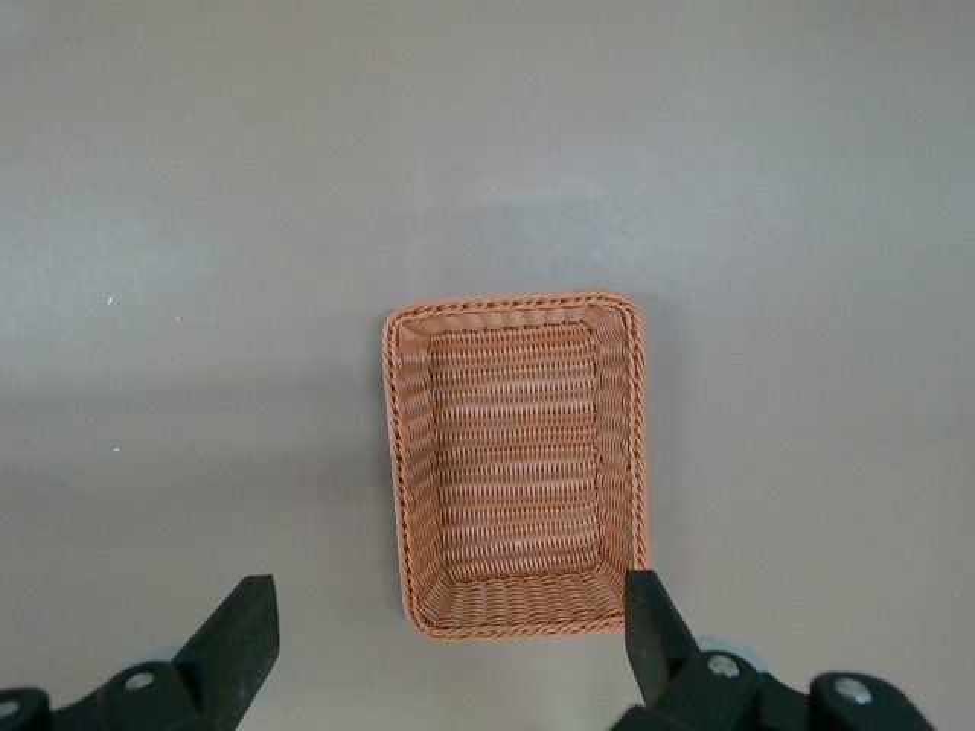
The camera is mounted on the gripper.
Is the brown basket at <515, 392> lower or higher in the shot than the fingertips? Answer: In the shot, the brown basket at <515, 392> appears higher than the fingertips.
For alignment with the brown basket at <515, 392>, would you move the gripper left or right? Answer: Right, no doubt.
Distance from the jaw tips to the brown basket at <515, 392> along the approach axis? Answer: Looks like 446 mm.
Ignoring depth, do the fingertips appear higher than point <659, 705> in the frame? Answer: Yes.
